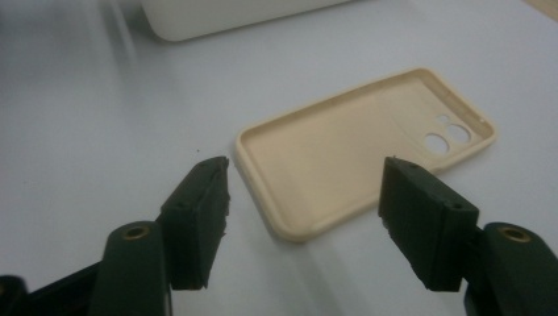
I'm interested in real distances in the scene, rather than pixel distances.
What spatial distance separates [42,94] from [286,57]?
18.8 centimetres

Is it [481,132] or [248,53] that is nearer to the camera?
[481,132]

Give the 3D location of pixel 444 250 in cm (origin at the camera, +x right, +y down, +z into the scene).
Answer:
(4.1, 2.3, 7.1)

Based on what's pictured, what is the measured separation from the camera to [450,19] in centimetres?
28.3

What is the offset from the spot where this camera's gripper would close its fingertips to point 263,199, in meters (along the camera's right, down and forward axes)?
(-0.018, 0.018, 0.059)

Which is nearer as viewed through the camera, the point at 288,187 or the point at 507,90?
the point at 288,187

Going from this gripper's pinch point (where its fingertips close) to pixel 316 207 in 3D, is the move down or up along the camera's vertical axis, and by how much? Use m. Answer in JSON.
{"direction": "down", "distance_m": 0.023}

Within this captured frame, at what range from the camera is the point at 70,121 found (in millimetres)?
198

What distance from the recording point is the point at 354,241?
0.163 m

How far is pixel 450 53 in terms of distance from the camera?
0.837ft

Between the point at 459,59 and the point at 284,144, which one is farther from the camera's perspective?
the point at 459,59

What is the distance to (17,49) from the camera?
9.18 inches

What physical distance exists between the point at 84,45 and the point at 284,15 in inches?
6.85

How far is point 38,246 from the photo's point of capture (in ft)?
0.505

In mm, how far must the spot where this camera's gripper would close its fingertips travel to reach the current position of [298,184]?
68

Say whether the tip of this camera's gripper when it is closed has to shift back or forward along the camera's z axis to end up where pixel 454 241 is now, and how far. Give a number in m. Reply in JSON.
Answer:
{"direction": "back", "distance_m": 0.043}

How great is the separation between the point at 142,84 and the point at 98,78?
0.118ft

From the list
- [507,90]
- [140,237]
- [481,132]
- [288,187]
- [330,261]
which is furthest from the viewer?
[507,90]

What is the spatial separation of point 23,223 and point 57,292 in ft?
0.459

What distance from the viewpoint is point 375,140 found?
0.201 metres

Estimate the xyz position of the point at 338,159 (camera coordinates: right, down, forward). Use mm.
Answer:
(40, 1, 191)

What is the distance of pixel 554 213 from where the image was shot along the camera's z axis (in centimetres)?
17.6

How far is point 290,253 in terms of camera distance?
15.8cm

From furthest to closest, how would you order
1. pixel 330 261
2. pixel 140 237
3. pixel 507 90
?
pixel 507 90
pixel 330 261
pixel 140 237

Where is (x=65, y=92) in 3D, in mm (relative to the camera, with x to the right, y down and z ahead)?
(-159, -48, 211)

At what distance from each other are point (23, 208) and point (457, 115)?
0.295 m

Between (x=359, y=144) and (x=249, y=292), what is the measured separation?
0.118 metres
